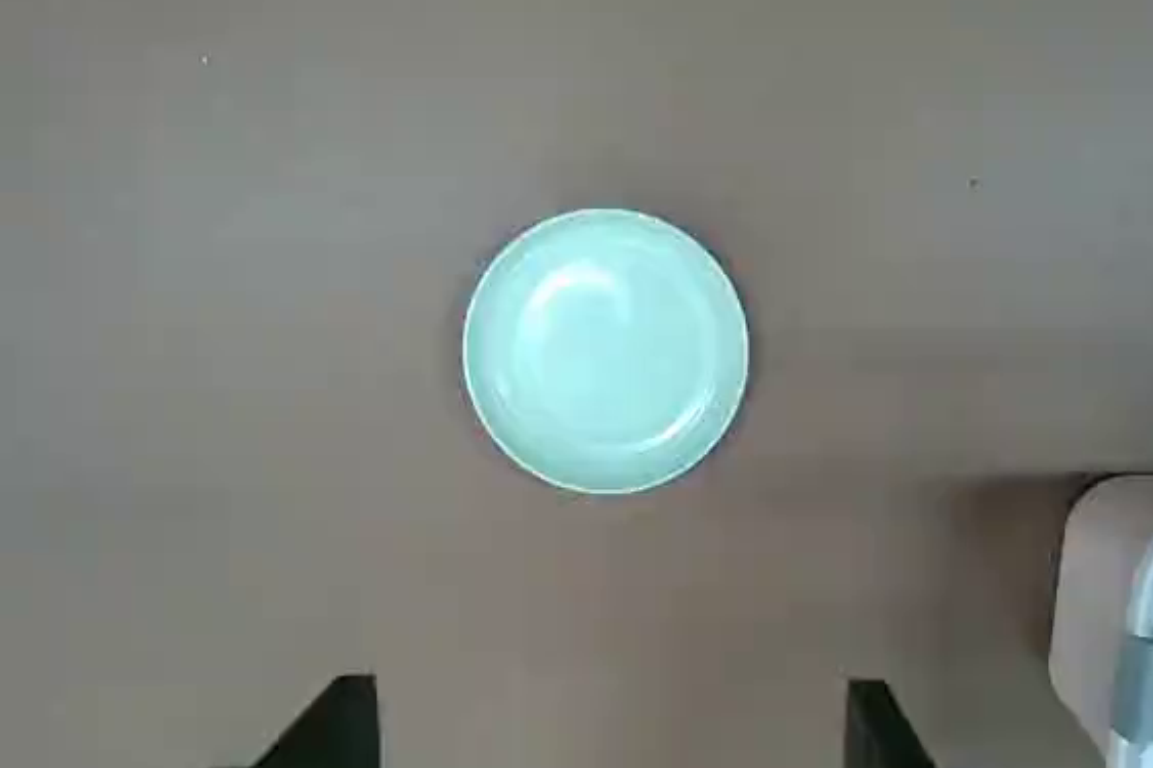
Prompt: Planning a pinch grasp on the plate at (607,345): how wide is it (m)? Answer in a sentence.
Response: The width across the plate at (607,345) works out to 0.198 metres.

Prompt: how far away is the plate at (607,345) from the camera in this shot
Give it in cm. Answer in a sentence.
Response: The distance from the camera to the plate at (607,345) is 56.8 centimetres.

